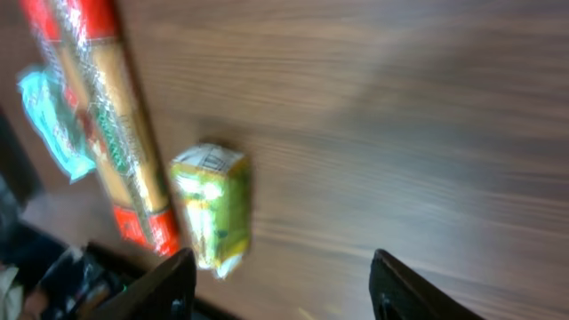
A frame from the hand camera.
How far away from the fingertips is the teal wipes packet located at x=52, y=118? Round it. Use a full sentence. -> The straight-line distance between the gripper tips and the teal wipes packet located at x=52, y=118 is 0.34 m.
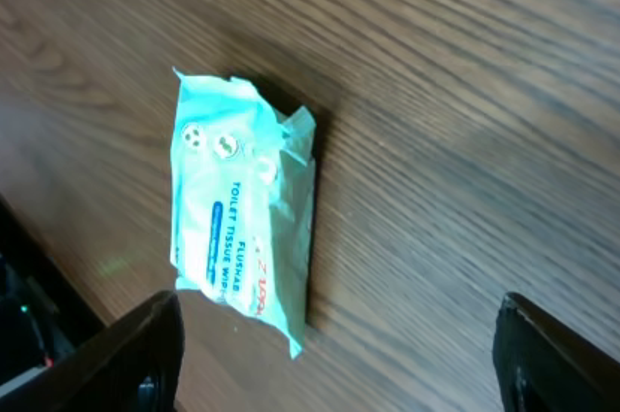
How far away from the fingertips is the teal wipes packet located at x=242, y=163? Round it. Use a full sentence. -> The straight-line distance between the gripper tips and the teal wipes packet located at x=242, y=163 is 0.12 m.
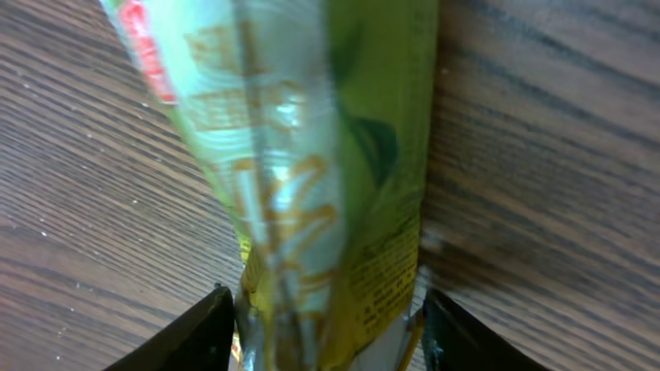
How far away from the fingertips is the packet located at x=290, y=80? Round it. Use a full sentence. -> The straight-line distance between the gripper tips and the packet located at x=290, y=80 is 0.06 m.
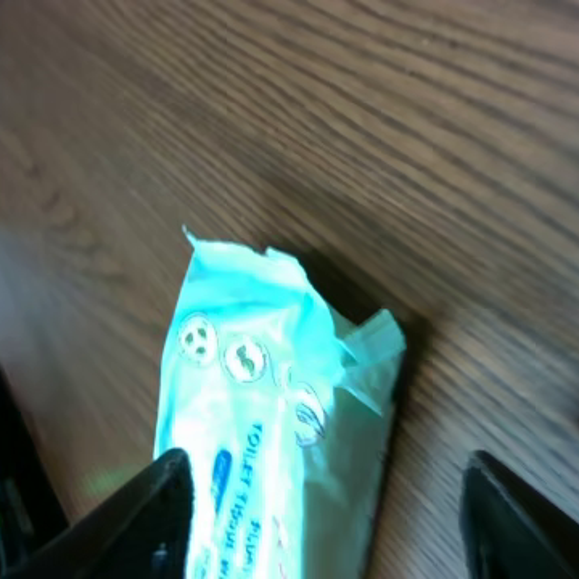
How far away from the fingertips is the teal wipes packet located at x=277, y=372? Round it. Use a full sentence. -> The straight-line distance between the gripper tips and the teal wipes packet located at x=277, y=372 is 0.04 m.
